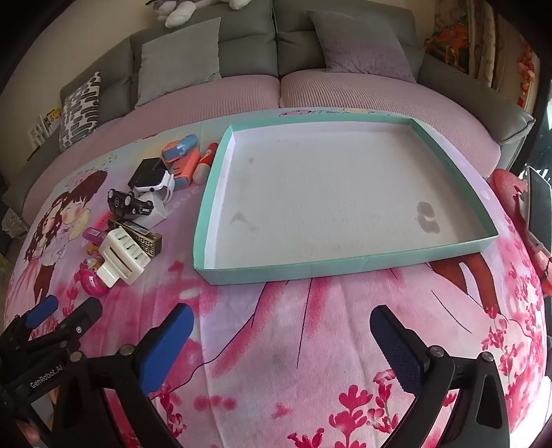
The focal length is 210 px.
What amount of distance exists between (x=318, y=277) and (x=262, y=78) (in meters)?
0.829

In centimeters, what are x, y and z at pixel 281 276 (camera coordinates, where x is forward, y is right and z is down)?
(15.9, 0.1, 2.5)

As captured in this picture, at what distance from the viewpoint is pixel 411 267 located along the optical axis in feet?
0.516

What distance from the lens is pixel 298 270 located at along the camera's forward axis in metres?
0.152

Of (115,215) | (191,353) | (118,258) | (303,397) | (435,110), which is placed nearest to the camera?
(303,397)

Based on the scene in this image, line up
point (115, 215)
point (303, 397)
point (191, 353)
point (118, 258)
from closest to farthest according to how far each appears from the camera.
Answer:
point (303, 397) → point (191, 353) → point (118, 258) → point (115, 215)

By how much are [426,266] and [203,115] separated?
1.724 feet

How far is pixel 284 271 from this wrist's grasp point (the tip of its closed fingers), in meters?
0.029

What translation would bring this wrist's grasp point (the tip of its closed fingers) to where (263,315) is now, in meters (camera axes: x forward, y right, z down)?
(0.024, -0.013, 0.018)

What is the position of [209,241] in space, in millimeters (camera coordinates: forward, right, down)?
(184, -64, -2)

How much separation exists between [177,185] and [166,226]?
0.198ft

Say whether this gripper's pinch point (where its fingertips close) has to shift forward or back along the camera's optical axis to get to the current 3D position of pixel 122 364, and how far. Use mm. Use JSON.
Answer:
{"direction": "back", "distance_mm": 76}

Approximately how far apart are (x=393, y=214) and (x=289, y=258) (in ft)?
0.372

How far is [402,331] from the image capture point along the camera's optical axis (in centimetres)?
7.6

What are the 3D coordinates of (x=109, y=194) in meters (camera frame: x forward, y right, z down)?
(0.181, -0.195, -0.056)

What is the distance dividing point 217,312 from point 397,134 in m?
0.350

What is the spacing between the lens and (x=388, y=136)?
26.6 cm

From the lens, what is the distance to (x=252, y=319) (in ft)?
0.498

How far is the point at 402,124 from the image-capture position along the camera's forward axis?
0.851 ft

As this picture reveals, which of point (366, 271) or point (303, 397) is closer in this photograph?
point (303, 397)

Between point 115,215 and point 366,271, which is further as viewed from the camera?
point 115,215

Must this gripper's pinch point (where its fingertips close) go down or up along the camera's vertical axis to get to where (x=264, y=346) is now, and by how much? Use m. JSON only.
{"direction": "down", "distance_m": 0.037}

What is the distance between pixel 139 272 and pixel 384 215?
24.1 centimetres

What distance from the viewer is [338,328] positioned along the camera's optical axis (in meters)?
0.141

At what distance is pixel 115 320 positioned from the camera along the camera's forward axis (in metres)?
0.152

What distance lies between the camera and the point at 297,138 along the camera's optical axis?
10.89 inches

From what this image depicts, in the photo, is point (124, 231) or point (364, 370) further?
point (124, 231)
